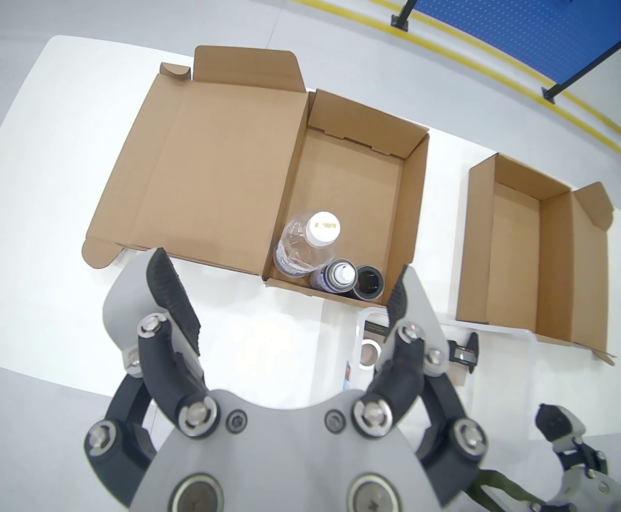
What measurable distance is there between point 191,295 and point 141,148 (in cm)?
24.8

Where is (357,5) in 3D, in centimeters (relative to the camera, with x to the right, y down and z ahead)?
(47.0, -187.2, 157.6)

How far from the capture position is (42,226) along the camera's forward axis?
34.2 cm

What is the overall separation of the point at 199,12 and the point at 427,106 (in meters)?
1.580

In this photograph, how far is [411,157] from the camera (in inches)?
16.70

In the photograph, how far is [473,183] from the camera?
1.476 feet

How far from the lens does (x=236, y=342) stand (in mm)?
362

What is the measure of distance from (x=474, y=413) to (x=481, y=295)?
0.739ft

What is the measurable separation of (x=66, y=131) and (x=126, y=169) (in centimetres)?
15.2

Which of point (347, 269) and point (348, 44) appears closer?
point (347, 269)

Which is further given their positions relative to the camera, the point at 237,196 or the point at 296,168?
the point at 296,168

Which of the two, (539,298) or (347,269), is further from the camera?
(539,298)

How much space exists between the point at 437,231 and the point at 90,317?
0.614 metres

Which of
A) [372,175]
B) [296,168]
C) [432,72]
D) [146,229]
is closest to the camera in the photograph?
[146,229]

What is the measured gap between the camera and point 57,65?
0.376 meters

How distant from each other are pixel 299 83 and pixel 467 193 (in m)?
0.393

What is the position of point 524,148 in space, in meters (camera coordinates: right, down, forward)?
(1.732, -0.829, 1.614)

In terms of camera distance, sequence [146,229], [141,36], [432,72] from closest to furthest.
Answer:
1. [146,229]
2. [141,36]
3. [432,72]

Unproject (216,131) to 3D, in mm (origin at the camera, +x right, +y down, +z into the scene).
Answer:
(-123, -203, 363)

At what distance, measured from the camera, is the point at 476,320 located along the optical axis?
374 mm

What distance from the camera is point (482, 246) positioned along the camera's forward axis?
15.62 inches

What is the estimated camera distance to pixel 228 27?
1.336 m

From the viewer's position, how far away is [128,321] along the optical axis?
0.292 feet
